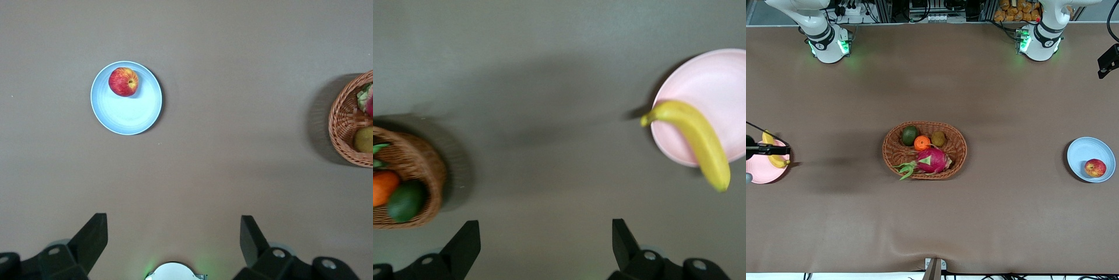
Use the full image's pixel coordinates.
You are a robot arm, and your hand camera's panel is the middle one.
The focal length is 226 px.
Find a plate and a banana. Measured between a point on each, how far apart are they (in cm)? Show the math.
Plate: at (717, 94), depth ≈ 38.1 cm
Banana: at (696, 140), depth ≈ 38.2 cm
Gap in the image plane ≈ 8.7 cm
Depth gap = 38.2 − 38.1 = 0.1 cm
Straight-line distance = √(gap in the image plane² + depth gap²) = √(8.7² + 0.1²) = 8.7 cm
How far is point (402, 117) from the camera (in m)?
0.467
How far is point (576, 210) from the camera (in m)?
0.510
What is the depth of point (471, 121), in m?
0.454
